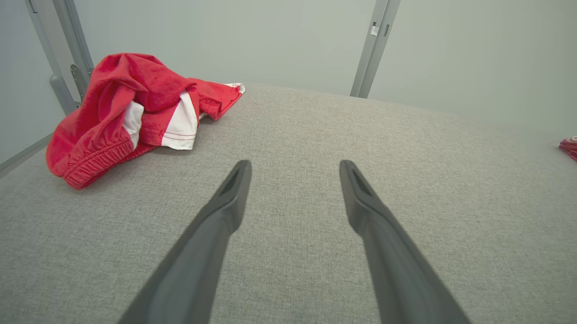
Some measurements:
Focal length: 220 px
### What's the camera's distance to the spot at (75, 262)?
About 0.165 m

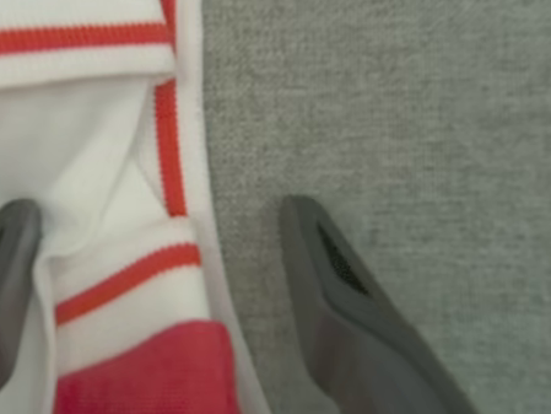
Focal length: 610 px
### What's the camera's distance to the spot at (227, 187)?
About 0.097 m

